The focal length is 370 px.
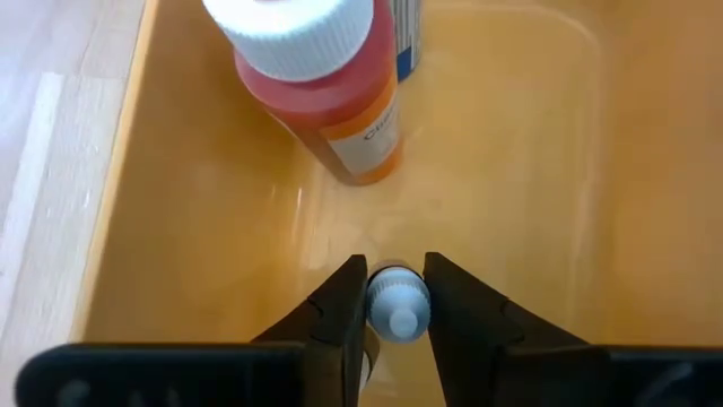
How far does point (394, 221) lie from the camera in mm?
142

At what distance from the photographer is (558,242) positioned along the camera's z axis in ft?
0.438

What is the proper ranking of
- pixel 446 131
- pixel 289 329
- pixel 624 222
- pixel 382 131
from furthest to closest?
1. pixel 446 131
2. pixel 624 222
3. pixel 382 131
4. pixel 289 329

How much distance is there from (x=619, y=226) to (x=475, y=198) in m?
0.049

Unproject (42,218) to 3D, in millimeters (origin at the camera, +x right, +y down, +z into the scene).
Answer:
(-147, 5, 164)

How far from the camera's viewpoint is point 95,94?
6.73 inches

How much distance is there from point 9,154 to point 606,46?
26.7cm

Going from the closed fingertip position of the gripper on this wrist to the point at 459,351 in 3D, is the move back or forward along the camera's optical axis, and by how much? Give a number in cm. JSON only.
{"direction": "back", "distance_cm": 3.5}

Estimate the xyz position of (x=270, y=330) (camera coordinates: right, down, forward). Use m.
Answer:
(-0.016, 0.021, 0.062)

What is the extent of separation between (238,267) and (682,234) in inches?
5.07

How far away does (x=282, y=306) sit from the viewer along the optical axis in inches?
5.50

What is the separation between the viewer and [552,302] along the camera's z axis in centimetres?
13.0

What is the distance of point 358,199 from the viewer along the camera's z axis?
0.145 meters

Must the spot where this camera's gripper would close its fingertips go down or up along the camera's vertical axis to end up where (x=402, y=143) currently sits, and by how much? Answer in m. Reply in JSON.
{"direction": "up", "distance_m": 0.044}

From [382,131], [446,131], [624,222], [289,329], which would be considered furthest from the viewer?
[446,131]

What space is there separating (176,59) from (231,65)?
0.067 ft

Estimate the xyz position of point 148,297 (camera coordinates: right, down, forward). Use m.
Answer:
(-0.049, 0.020, 0.082)

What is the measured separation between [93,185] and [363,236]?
4.95 inches

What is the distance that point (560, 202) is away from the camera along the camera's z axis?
0.136 metres

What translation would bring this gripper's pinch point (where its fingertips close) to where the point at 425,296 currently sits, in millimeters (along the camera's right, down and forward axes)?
(5, 3, -21)

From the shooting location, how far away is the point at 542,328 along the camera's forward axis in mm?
62

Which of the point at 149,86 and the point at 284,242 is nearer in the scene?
the point at 149,86

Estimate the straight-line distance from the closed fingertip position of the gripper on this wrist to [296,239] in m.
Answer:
0.051

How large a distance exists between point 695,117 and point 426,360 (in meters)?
0.110

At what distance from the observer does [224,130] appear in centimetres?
10.3

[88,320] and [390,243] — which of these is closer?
[88,320]

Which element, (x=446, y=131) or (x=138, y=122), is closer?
(x=138, y=122)
